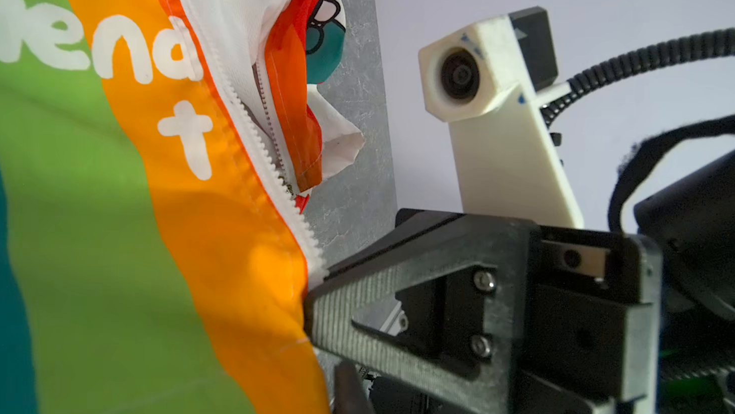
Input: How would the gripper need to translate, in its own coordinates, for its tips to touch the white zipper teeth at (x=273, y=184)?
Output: left: 0.015 m, up: 0.034 m, forward: 0.052 m
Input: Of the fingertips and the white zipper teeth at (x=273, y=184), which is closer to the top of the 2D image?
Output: the white zipper teeth at (x=273, y=184)
